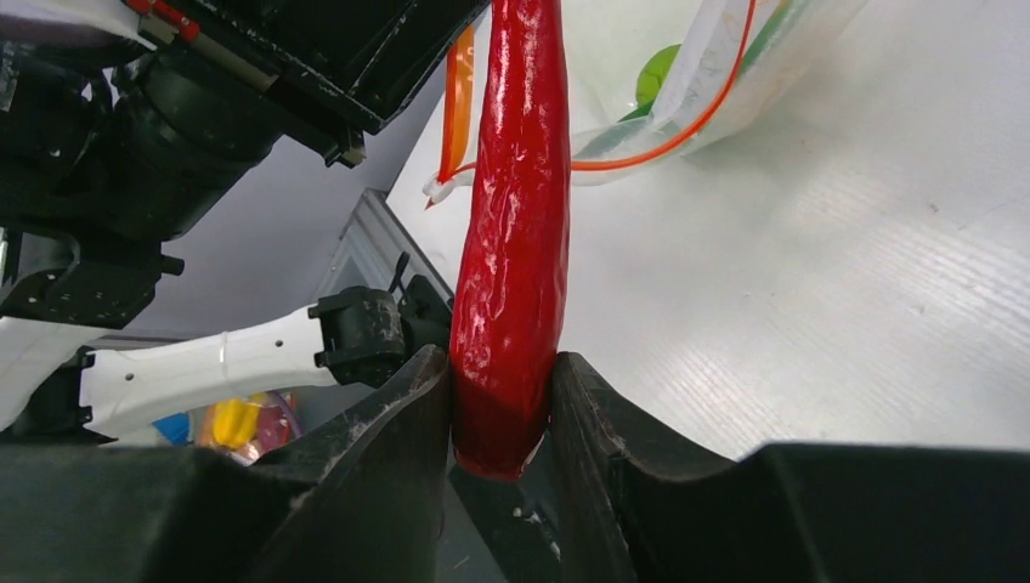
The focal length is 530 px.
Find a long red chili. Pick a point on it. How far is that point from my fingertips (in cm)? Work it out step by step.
Where the fingertips would meet: pixel (502, 353), depth ≈ 14.9 cm
Long red chili: pixel (509, 303), depth ≈ 12.4 cm
Forward = object depth - fingertip depth = 12.4 - 14.9 = -2.5 cm
Right of the fingertips ≈ 0.2 cm
Down from the fingertips ≈ -1.5 cm
Total distance = sqrt(forward^2 + right^2 + down^2) = sqrt((-2.5)^2 + 0.2^2 + (-1.5)^2) = 2.9 cm
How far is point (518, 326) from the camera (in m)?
0.124
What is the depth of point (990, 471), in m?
0.032
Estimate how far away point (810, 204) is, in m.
0.354
